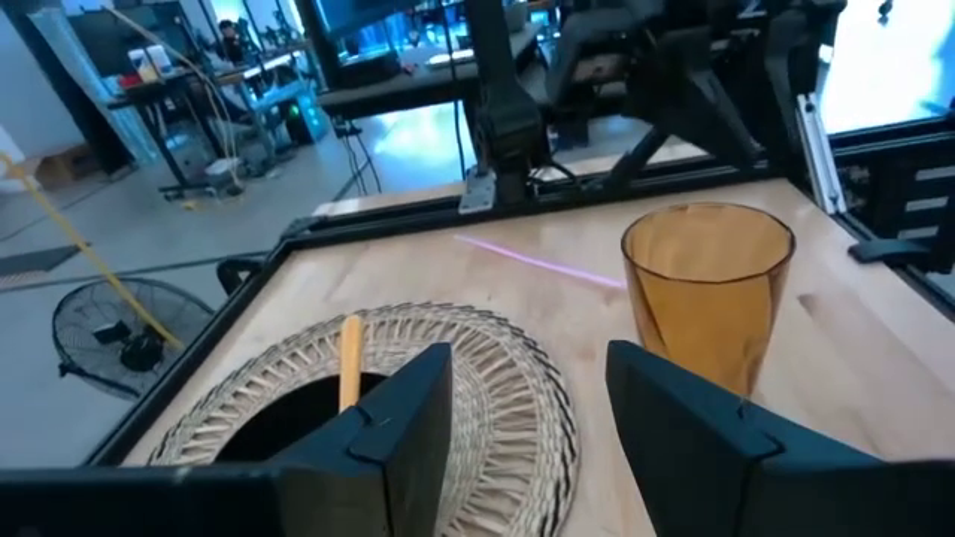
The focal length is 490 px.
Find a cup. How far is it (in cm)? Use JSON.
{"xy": [708, 251], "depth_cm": 29.7}
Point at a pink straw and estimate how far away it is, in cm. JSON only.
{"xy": [479, 243], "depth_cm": 65.7}
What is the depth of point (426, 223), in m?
0.724
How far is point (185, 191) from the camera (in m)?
4.381
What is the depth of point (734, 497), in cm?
6.2
